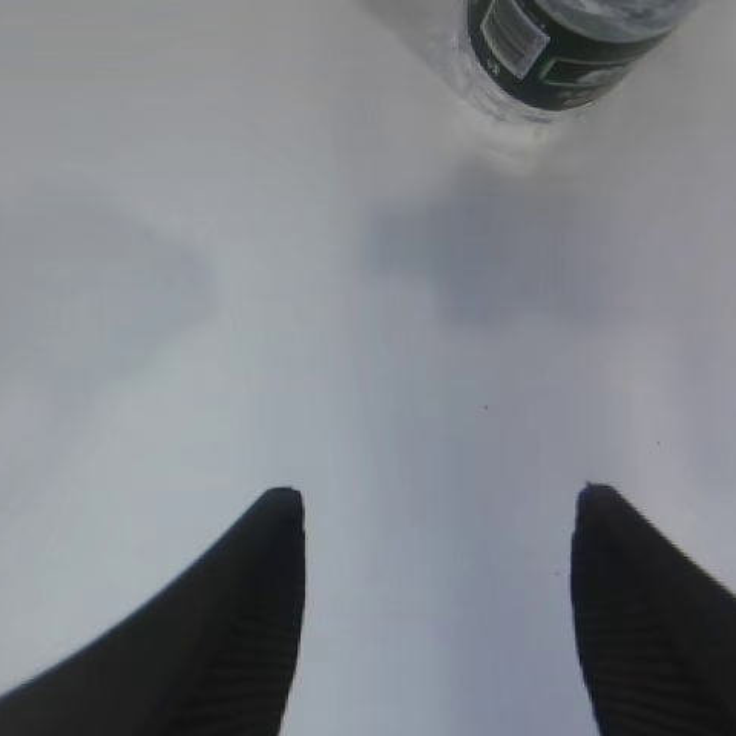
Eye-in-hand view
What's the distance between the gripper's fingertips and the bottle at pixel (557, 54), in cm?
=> 15.3
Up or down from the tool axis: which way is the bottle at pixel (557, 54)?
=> up
